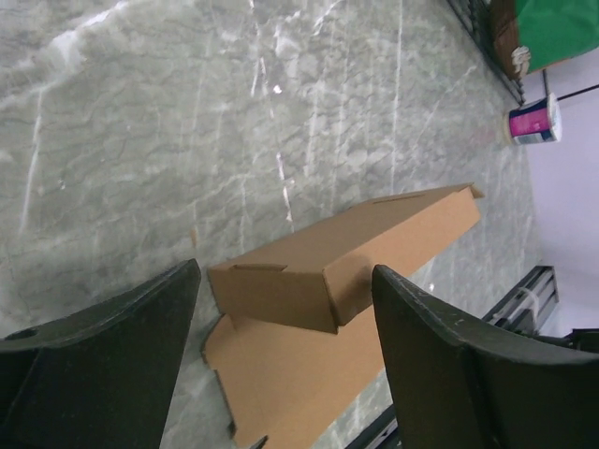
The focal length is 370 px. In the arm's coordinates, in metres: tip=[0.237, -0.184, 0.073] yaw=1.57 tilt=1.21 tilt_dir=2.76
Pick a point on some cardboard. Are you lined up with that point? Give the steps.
Cardboard: at (306, 281)
Going straight down, the gripper lands at: (283, 270)
Offset right in the picture ≈ 0.002 m
Offset up in the picture ≈ -0.005 m
Picture right, in the arm's axes = (cos(yaw), sin(yaw)) = (cos(1.57), sin(1.57)) = (0.001, 1.000)
Picture up, in the arm's axes = (-sin(yaw), cos(yaw)) = (-1.000, 0.001)
Move = offset right · picture right + offset up · picture up = 0.002 · (0.001, 1.000) + (-0.005) · (-1.000, 0.001) = (0.005, 0.002) m
New position = tip + move = (0.237, -0.184) + (0.005, 0.002) = (0.242, -0.182) m
Length of the move = √(0.005² + 0.002²) = 0.005 m
Lined up (within 0.02 m)? 0.005 < 0.02, so yes
